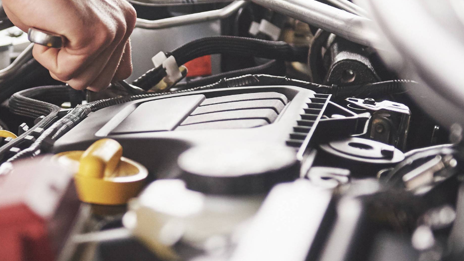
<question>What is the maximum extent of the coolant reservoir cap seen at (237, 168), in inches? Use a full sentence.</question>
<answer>The span of the coolant reservoir cap seen at (237, 168) along its longest direction is 3.1 inches.</answer>
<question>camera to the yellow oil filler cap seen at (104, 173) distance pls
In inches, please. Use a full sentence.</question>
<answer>The camera is separated from the yellow oil filler cap seen at (104, 173) by 31.7 inches.</answer>
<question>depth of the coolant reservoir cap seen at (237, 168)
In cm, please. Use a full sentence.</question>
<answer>The coolant reservoir cap seen at (237, 168) lies at roughly 76.4 centimetres from the camera.</answer>
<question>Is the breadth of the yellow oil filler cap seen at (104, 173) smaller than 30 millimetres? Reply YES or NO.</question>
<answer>NO</answer>
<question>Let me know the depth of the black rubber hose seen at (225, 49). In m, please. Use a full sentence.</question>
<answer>In camera coordinates, the black rubber hose seen at (225, 49) has a depth of 1.187 metres.</answer>
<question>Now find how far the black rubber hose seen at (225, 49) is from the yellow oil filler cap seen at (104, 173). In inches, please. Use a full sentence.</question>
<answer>Taking depth into account, the yellow oil filler cap seen at (104, 173) and the black rubber hose seen at (225, 49) are 16.4 inches apart.</answer>
